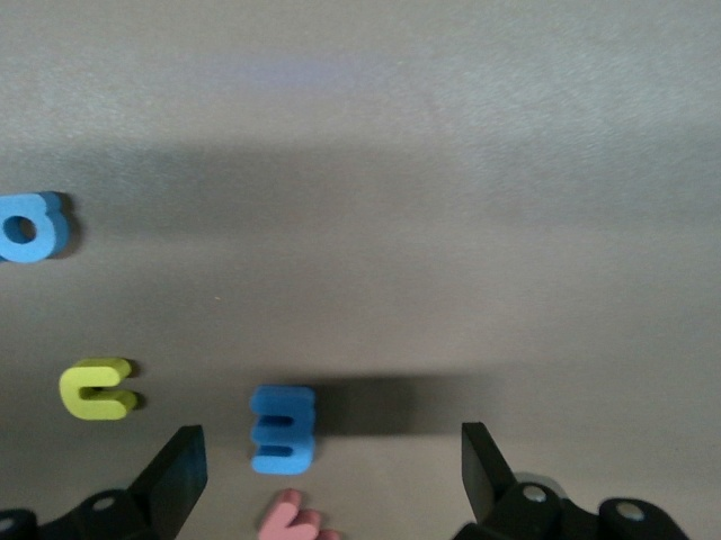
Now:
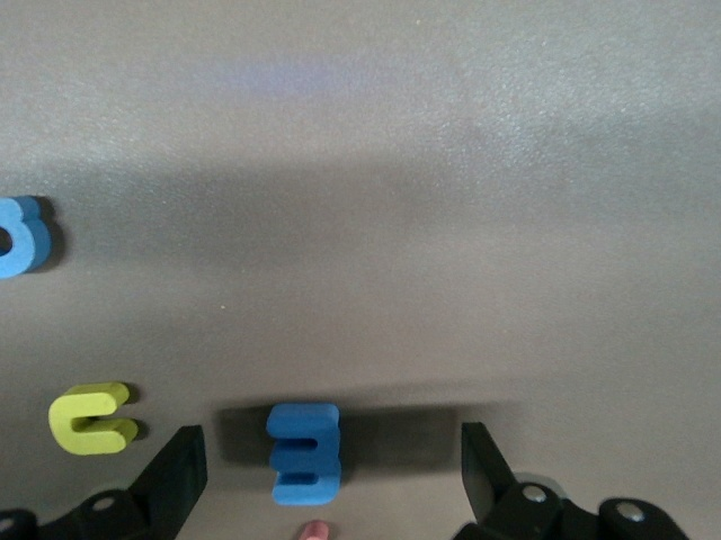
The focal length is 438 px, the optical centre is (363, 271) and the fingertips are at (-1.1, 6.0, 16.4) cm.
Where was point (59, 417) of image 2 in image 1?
[68, 386]
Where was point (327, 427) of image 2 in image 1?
[305, 408]
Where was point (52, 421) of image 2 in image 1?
[62, 388]
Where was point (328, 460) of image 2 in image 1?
[303, 436]
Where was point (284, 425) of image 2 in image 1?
[266, 404]
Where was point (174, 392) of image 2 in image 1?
[170, 369]
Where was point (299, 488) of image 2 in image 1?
[275, 460]
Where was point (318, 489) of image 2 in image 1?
[293, 461]
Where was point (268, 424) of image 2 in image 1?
[251, 402]
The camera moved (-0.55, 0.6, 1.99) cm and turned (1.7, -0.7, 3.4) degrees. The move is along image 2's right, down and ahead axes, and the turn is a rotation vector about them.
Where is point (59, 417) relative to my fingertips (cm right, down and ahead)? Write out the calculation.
In image 1: (68, 386)
Lens distortion: small
Without the rotation = (68, 386) rotated by (-1.7, 0.7, -3.4) degrees = (81, 416)
Parallax in x = 81 − 59 = 22 px
Pixels from centre = 81 − 363 = -282 px
Depth = (focal length × move right − pixels from centre × move ahead) ÷ parallax = (438 × (-0.55) − (-282) × 1.99) ÷ 22 = (-240.9 − (-561.18)) ÷ 22 = 320.28 ÷ 22 = 14.6 cm
Right of the camera ≈ -10.3 cm
Down from the camera ≈ 4.9 cm
From the fingertips = (right, down, depth) − fingertips = (-10.3, 4.9, 14.6) − (-1.1, 6.0, 16.4) = (-9.2, -1.1, -1.8) cm
Would the fingertips close on that exact spot? no
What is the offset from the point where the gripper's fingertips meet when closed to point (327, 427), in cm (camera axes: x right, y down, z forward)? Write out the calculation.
In image 1: (305, 408)
Lens distortion: small
Without the rotation = (305, 408) rotated by (-1.7, 0.7, -3.4) degrees = (319, 425)
Parallax in x = 319 − 327 = -8 px, too small to triangulate
Estimated depth ≈ 14.5 cm
Right of the camera = (x − centre x) × depth ÷ focal length = (327 − 363) × 14.5 ÷ 438 = -1.2 cm
Down from the camera = (y − centre y) × depth ÷ focal length = (427 − 271) × 14.5 ÷ 438 = 5.2 cm
From the fingertips = (right, down, depth) − fingertips = (-1.2, 5.2, 14.5) − (-1.1, 6.0, 16.4) = (-0.1, -0.8, -1.9) cm
Would the fingertips close on that exact spot? yes
